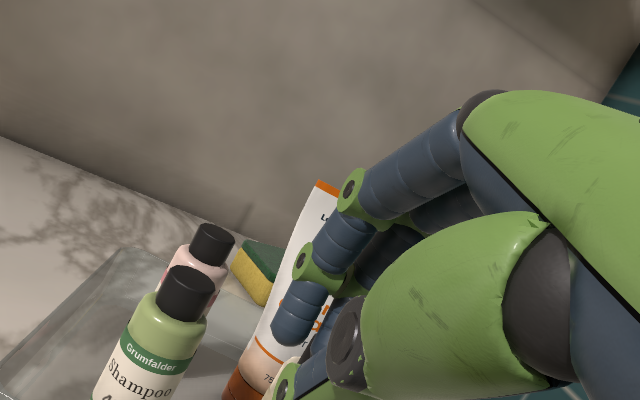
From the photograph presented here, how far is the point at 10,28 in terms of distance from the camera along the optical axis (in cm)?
50.0

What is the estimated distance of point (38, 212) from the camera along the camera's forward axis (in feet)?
1.400

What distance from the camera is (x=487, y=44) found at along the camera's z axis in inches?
24.46

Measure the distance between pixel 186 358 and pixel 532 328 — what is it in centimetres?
19.5

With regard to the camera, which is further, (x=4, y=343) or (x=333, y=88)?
(x=333, y=88)

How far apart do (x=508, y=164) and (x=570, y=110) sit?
0.048ft

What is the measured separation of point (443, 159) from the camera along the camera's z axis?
0.136 metres

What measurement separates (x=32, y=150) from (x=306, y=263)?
1.461 ft

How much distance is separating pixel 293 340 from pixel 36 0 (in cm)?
45.3

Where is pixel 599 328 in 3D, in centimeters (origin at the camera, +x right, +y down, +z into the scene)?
(3.3, 1.5, 6.5)

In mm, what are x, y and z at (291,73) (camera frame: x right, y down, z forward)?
(-29, -130, 577)

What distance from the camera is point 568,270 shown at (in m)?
0.075

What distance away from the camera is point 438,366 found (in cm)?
9.2

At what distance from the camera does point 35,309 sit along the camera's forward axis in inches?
12.57

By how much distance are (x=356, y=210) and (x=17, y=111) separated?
467 millimetres

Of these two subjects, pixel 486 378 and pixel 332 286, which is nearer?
pixel 486 378

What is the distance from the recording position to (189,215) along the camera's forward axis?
59.2 cm

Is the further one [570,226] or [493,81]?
[493,81]

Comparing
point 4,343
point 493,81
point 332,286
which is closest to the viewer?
point 332,286

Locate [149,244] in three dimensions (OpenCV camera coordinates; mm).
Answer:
(-145, 38, 476)

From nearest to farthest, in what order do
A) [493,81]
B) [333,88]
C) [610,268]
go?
[610,268] < [333,88] < [493,81]

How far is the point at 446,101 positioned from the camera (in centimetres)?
63.2

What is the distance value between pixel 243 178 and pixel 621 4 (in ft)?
1.566
